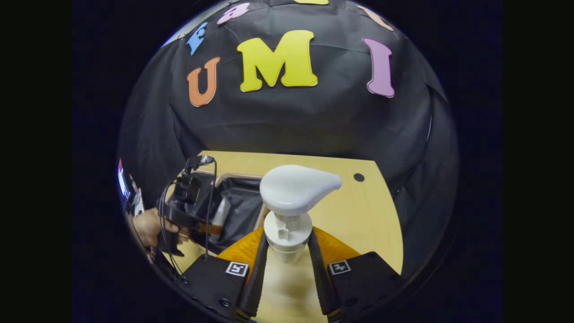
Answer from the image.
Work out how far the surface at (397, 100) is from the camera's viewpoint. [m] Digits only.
0.423

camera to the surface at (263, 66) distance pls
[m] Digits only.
0.473

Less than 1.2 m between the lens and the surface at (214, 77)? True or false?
True.

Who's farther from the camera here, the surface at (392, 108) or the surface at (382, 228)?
surface at (392, 108)

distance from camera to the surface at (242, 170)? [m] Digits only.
0.659

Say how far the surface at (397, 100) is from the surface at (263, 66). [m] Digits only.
0.611

